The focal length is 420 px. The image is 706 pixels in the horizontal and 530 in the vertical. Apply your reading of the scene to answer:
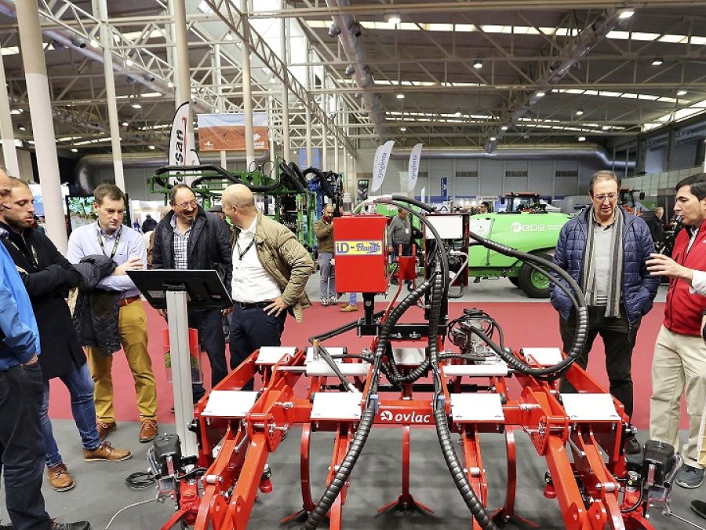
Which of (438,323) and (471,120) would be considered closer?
(438,323)

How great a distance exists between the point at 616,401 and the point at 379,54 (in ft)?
39.0

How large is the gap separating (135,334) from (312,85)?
475 inches

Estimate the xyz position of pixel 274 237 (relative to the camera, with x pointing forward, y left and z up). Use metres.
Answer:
(2.76, 0.50, 0.18)

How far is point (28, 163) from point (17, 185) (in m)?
25.0

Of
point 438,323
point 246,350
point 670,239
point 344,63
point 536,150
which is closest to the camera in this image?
point 438,323

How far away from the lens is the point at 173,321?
2.08 meters

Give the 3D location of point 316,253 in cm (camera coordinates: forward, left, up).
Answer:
(884, 73, 24)

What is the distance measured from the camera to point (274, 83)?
15121 millimetres

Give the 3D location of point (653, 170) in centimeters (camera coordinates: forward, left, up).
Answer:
(1791, -1336, 417)

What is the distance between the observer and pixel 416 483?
2.39m

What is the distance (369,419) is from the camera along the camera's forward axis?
1543 mm

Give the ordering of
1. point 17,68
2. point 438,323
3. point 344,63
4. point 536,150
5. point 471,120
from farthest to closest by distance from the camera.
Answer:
point 536,150
point 471,120
point 17,68
point 344,63
point 438,323

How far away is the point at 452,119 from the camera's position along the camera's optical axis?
17513 mm

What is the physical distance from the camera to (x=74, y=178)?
2583 cm

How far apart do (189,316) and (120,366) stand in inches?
77.4

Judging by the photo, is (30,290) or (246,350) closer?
(30,290)

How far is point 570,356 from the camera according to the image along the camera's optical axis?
174 cm

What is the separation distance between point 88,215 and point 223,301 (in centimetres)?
1134

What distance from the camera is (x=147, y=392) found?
3011mm

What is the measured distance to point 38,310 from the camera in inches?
89.9

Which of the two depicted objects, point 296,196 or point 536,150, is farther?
point 536,150

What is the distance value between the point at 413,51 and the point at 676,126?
12085 mm
